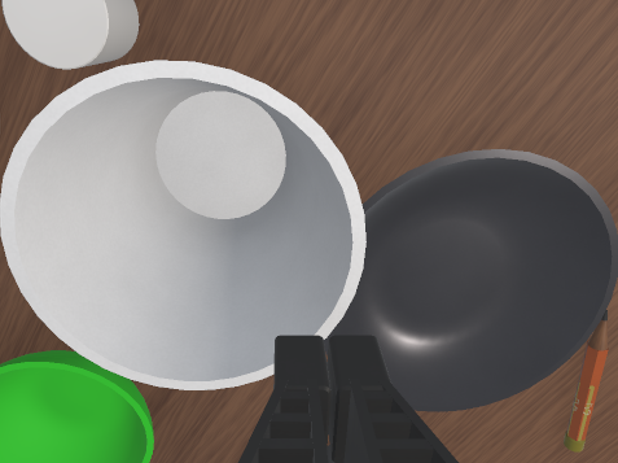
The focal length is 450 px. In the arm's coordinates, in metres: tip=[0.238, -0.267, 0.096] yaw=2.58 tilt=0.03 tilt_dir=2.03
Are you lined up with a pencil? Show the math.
Pencil: at (587, 387)
Where the gripper would land: (317, 332)
Error right in the image ≈ 0.147 m
Error up in the image ≈ -0.091 m
Image right, in the arm's axes = (cos(yaw), sin(yaw)) = (cos(2.58), sin(2.58)) = (-0.846, 0.533)
Image up, in the arm's axes = (-sin(yaw), cos(yaw)) = (-0.533, -0.846)
Move = error right * image right + error up * image up = 0.147 * (-0.846, 0.533) + (-0.091) * (-0.533, -0.846) = (-0.076, 0.155) m
Target = tip + move = (0.238, -0.267) + (-0.076, 0.155) = (0.162, -0.112) m
Length of the move = sqrt((-0.076)^2 + 0.155^2) = 0.173 m
Lined up (within 0.02 m)? 0.173 >= 0.02, so no
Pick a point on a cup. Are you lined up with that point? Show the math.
Cup: at (180, 223)
Where the gripper would land: (317, 332)
Error right in the image ≈ -0.045 m
Error up in the image ≈ 0.000 m
Image right, in the arm's axes = (cos(yaw), sin(yaw)) = (cos(2.58), sin(2.58)) = (-0.846, 0.533)
Image up, in the arm's axes = (-sin(yaw), cos(yaw)) = (-0.533, -0.846)
Move = error right * image right + error up * image up = -0.045 * (-0.846, 0.533) + 0.000 * (-0.533, -0.846) = (0.038, -0.024) m
Target = tip + move = (0.238, -0.267) + (0.038, -0.024) = (0.276, -0.291) m
Length of the move = sqrt(0.038^2 + (-0.024)^2) = 0.045 m
Lined up (within 0.02 m)? 0.045 >= 0.02, so no
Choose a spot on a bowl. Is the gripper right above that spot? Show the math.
Bowl: at (482, 275)
Where the gripper would land: (317, 332)
Error right in the image ≈ 0.082 m
Error up in the image ≈ -0.030 m (measured parallel to the ground, though from here the point appears above the landing spot)
Image right, in the arm's axes = (cos(yaw), sin(yaw)) = (cos(2.58), sin(2.58)) = (-0.846, 0.533)
Image up, in the arm's axes = (-sin(yaw), cos(yaw)) = (-0.533, -0.846)
Move = error right * image right + error up * image up = 0.082 * (-0.846, 0.533) + (-0.030) * (-0.533, -0.846) = (-0.053, 0.069) m
Target = tip + move = (0.238, -0.267) + (-0.053, 0.069) = (0.185, -0.198) m
Length of the move = sqrt((-0.053)^2 + 0.069^2) = 0.087 m
Lined up (within 0.02 m)? 0.087 >= 0.02, so no
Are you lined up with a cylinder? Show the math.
Cylinder: at (73, 30)
Where the gripper would land: (317, 332)
Error right in the image ≈ -0.066 m
Error up in the image ≈ 0.065 m
Image right, in the arm's axes = (cos(yaw), sin(yaw)) = (cos(2.58), sin(2.58)) = (-0.846, 0.533)
Image up, in the arm's axes = (-sin(yaw), cos(yaw)) = (-0.533, -0.846)
Move = error right * image right + error up * image up = -0.066 * (-0.846, 0.533) + 0.065 * (-0.533, -0.846) = (0.021, -0.090) m
Target = tip + move = (0.238, -0.267) + (0.021, -0.090) = (0.259, -0.357) m
Length of the move = sqrt(0.021^2 + (-0.090)^2) = 0.092 m
Lined up (within 0.02 m)? 0.092 >= 0.02, so no
